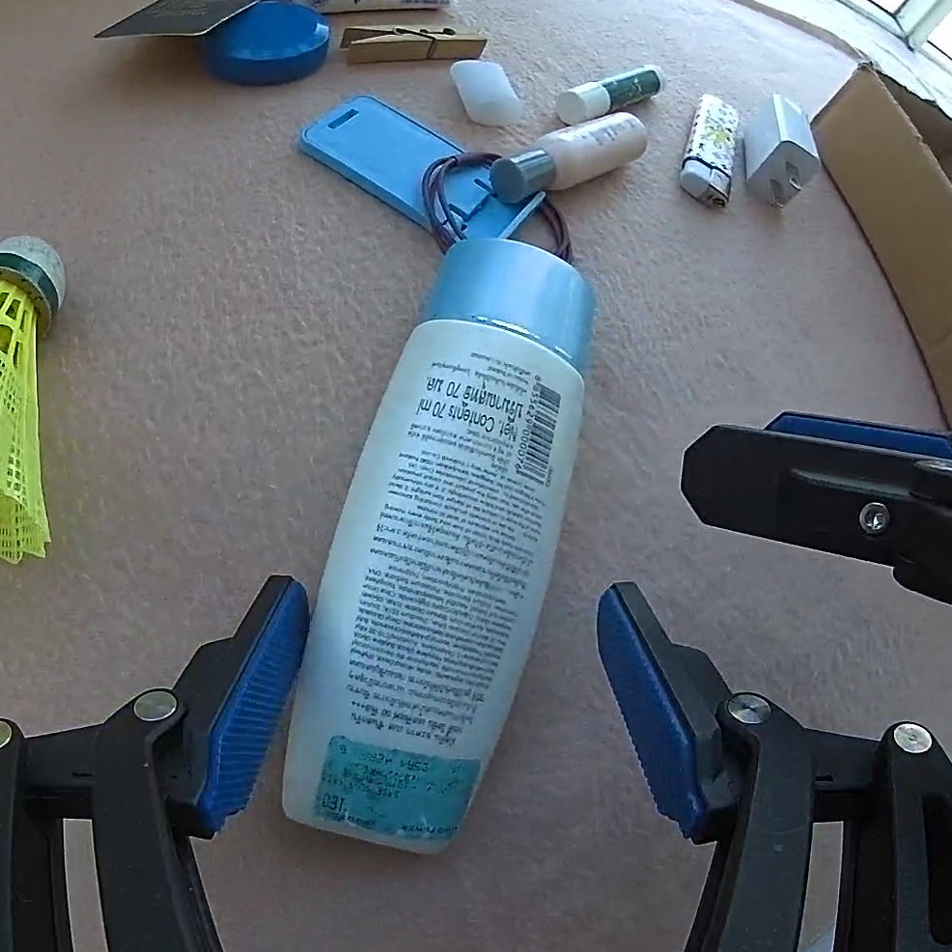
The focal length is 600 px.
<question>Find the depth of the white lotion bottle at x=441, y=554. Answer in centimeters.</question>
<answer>11.0 centimeters</answer>
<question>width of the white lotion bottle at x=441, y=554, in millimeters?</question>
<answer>44 millimeters</answer>
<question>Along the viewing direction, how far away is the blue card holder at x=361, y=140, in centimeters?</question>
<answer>18.1 centimeters</answer>
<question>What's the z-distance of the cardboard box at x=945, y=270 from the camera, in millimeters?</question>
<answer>207 millimeters</answer>
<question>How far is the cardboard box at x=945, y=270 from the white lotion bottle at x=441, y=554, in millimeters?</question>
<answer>278 millimeters</answer>
